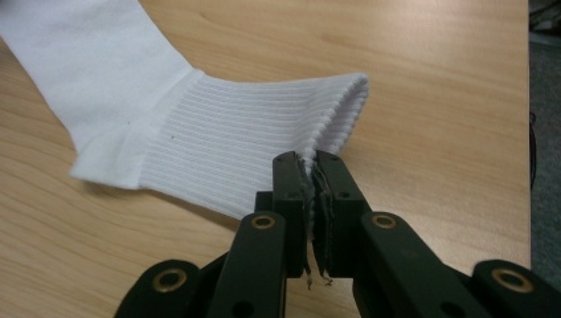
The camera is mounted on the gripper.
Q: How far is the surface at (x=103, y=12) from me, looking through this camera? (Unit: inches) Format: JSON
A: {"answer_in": 7.8}
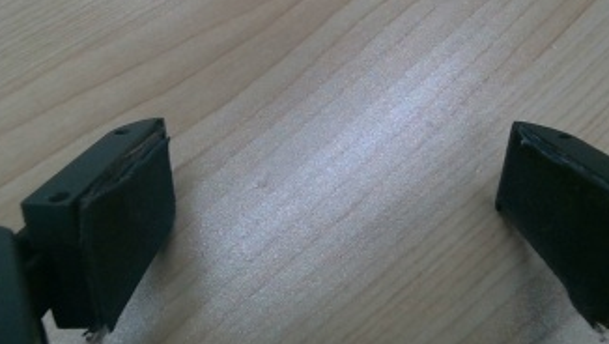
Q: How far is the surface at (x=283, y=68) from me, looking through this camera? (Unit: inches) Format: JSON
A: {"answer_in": 4.7}
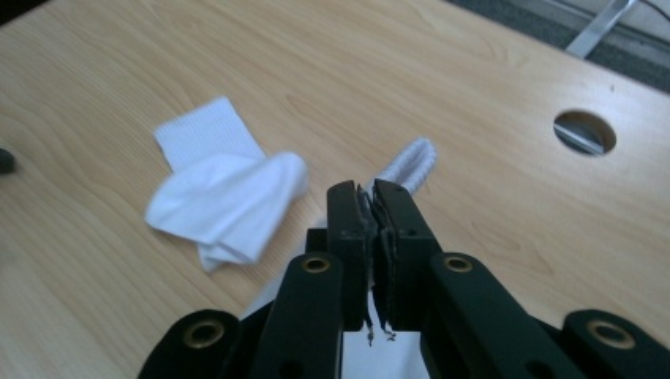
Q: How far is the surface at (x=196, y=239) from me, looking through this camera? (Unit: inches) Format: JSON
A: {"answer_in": 9.3}
